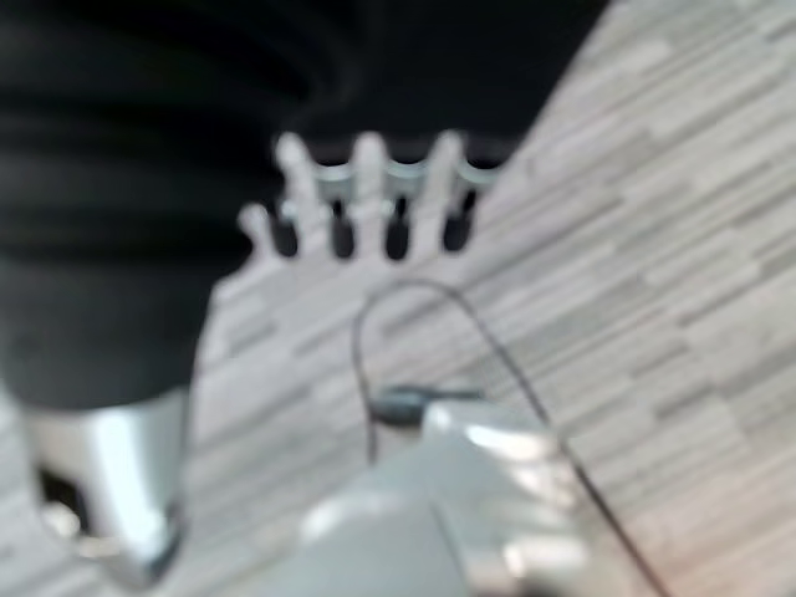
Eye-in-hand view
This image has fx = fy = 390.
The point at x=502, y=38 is 53 centimetres above the floor.
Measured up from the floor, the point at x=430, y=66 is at 53 centimetres.
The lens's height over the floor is 63 centimetres.
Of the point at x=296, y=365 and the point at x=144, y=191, the point at x=144, y=191 is higher.
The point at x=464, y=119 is 54 centimetres above the floor.
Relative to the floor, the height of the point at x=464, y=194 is 51 centimetres.
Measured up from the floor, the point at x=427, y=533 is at 37 centimetres.
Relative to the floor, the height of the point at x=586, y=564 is 37 centimetres.
